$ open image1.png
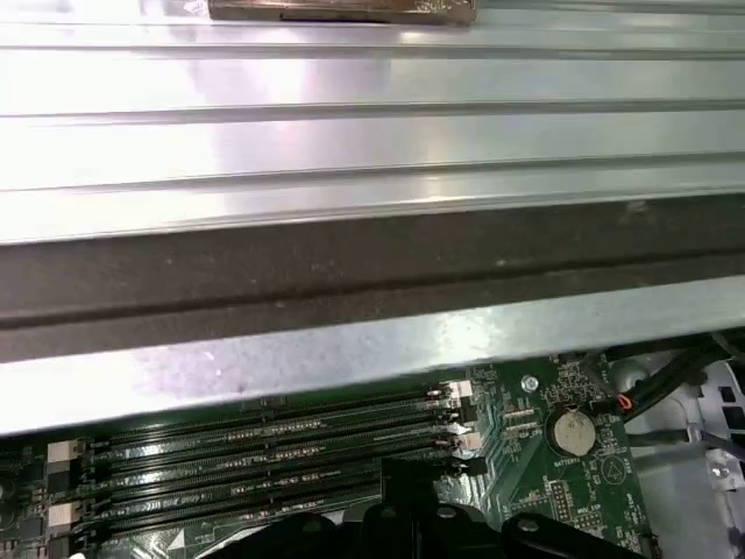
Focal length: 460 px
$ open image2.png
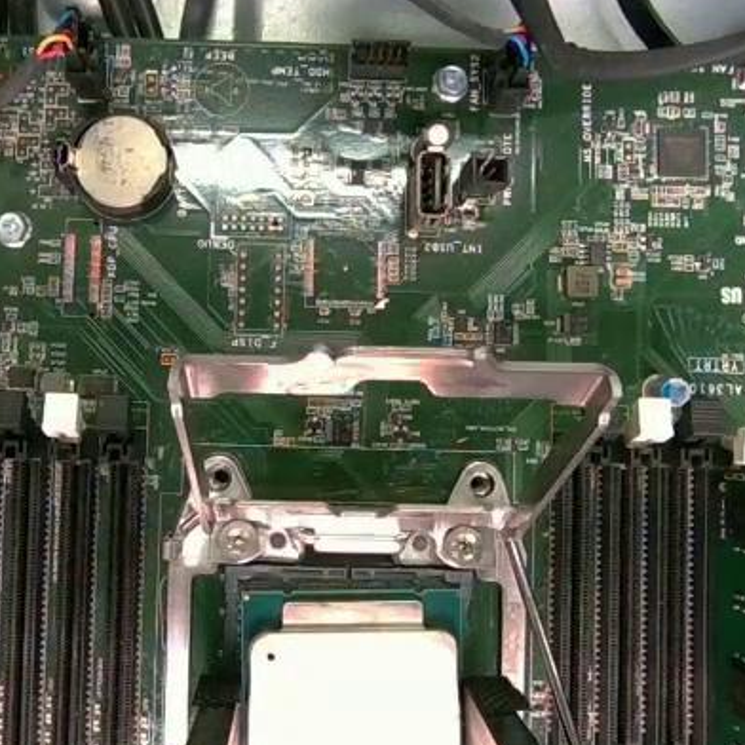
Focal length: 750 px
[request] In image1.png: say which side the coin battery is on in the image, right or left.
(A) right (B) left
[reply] A
